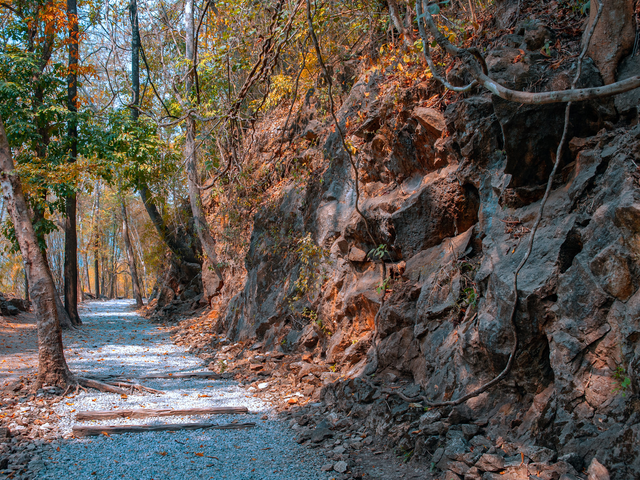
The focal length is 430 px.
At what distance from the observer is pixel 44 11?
10611mm

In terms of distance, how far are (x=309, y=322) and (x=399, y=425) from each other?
13.1 feet

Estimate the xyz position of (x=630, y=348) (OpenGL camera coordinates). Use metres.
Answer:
(2.18, -0.76, -2.92)

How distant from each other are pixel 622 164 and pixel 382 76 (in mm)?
4555

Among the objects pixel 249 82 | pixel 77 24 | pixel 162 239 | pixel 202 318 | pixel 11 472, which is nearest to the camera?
pixel 11 472

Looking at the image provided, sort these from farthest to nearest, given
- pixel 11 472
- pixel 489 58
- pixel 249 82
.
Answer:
1. pixel 249 82
2. pixel 489 58
3. pixel 11 472

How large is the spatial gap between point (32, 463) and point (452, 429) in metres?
4.00

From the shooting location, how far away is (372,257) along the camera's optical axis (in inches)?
265

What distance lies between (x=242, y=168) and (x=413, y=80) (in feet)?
19.2

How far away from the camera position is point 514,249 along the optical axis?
13.7ft

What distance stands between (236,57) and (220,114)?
19.1ft

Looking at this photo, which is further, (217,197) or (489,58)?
(217,197)

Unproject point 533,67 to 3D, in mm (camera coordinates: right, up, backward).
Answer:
(2256, 1823, -4433)

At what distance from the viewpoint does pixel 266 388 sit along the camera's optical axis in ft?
23.0

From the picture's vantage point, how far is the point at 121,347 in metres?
11.0

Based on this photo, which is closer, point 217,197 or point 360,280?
point 360,280

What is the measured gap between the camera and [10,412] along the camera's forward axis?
17.7 ft

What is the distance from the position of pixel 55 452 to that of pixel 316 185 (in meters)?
6.16

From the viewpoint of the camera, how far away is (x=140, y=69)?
1578 centimetres

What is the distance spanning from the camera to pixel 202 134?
732 cm

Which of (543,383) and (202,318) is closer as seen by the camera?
(543,383)

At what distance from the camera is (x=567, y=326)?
3.40m

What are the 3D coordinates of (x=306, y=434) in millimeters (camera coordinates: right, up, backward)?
(-159, -2239, -4927)
